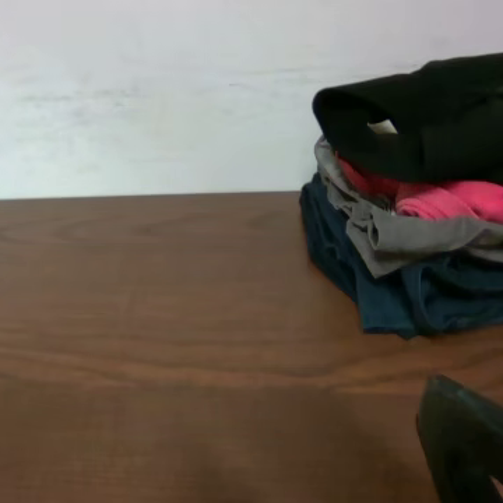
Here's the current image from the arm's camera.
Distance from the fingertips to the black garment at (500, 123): 0.35 m.
